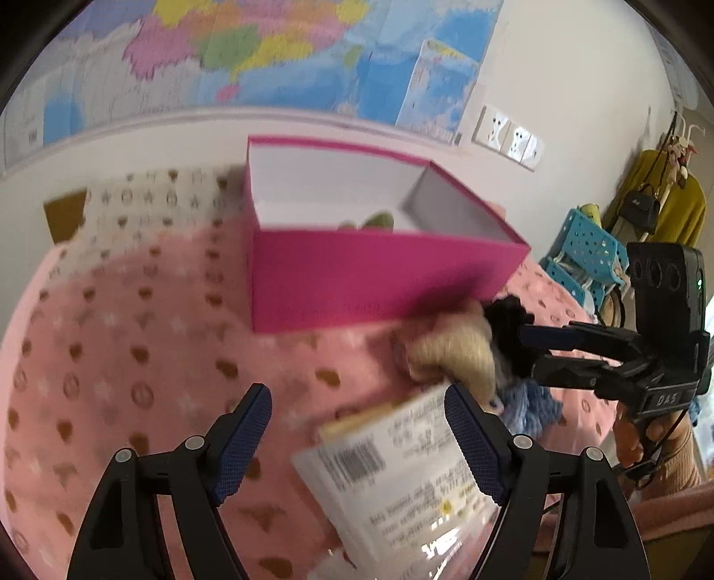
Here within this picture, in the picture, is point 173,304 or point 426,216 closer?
point 173,304

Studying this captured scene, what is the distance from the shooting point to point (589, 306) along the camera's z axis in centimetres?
75.0

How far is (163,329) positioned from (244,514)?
16.3cm

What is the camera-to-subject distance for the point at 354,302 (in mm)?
231

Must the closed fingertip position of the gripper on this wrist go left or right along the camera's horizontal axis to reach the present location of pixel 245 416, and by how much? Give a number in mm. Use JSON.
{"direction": "left", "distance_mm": 39}

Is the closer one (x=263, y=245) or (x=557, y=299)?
(x=263, y=245)

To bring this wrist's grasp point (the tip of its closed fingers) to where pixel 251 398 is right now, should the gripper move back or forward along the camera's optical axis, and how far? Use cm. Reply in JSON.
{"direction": "back", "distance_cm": 3.2}

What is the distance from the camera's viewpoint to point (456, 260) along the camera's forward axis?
9.21 inches

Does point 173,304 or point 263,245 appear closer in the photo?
point 263,245

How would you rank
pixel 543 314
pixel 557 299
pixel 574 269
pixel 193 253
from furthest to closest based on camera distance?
1. pixel 574 269
2. pixel 557 299
3. pixel 543 314
4. pixel 193 253

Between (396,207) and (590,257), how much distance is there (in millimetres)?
753

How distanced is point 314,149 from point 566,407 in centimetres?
46.5

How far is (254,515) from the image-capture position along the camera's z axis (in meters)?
0.125

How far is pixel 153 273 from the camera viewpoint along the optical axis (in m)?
0.234

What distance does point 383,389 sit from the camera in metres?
0.220

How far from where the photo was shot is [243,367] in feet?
0.651

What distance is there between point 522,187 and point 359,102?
1.590 feet

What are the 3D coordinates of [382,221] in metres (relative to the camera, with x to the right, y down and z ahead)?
(0.024, -0.091, 0.264)

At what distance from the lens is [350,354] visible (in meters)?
0.236

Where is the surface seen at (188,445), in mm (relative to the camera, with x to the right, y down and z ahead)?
(-52, 41, 66)

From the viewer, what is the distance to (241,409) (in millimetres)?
91

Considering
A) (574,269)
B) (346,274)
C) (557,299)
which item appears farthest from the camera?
(574,269)

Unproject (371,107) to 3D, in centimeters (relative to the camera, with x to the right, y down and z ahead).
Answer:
(2.3, -33.0, 35.1)

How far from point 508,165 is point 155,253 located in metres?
0.702

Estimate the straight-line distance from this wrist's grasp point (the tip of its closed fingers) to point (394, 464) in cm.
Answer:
5.9

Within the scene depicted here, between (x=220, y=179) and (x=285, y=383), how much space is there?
1.046 feet

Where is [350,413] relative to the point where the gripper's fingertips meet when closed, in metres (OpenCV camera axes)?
(-0.006, 0.041, 0.066)
